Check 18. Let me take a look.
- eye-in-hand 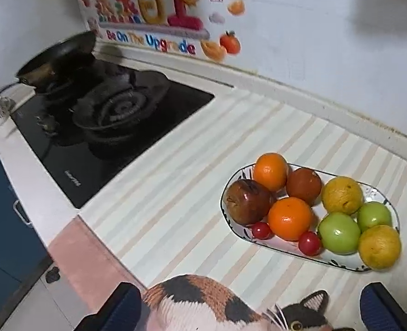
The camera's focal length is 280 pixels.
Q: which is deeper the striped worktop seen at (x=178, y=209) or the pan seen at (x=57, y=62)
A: The pan.
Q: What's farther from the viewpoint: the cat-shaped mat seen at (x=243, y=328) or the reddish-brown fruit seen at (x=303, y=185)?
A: The reddish-brown fruit.
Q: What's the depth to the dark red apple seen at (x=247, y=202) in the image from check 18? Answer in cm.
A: 37.7 cm.
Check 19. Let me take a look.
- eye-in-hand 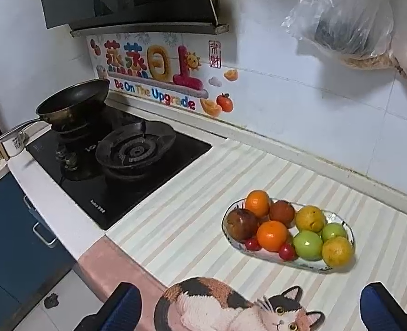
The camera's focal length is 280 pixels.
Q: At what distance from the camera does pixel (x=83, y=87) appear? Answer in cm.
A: 111.1 cm.
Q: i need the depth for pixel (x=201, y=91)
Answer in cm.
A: 87.8 cm.
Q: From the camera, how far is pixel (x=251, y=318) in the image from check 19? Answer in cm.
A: 43.7 cm.
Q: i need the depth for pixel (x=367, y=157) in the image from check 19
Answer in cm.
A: 59.9 cm.
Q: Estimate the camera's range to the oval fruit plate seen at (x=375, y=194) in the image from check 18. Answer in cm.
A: 39.1 cm.
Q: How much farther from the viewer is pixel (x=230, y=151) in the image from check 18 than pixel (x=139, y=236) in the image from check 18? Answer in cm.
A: 9.3 cm.
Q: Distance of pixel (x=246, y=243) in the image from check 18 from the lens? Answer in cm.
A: 40.3 cm.
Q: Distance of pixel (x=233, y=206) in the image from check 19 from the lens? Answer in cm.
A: 61.8 cm.
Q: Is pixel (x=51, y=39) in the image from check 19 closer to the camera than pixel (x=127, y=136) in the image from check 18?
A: No.
